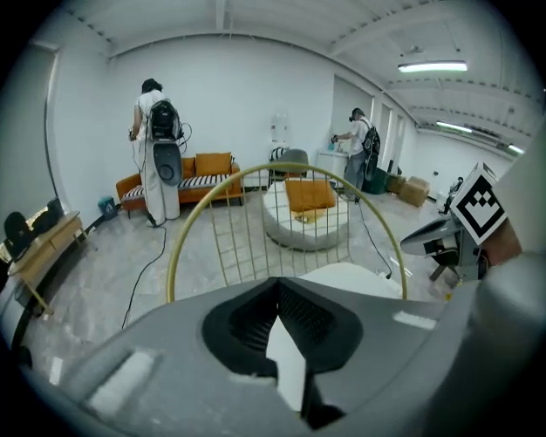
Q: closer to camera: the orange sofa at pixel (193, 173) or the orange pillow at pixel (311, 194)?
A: the orange pillow
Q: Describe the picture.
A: A fisheye view over a grey gripper shows a white-walled room with a gold wire-backed chair, seating with orange cushions, and two people wearing backpacks.
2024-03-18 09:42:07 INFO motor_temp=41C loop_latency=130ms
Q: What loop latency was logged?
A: The logged loop latency was 130 ms.
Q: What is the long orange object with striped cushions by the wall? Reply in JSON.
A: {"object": "sofa"}
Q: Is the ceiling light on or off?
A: The ceiling light is on.
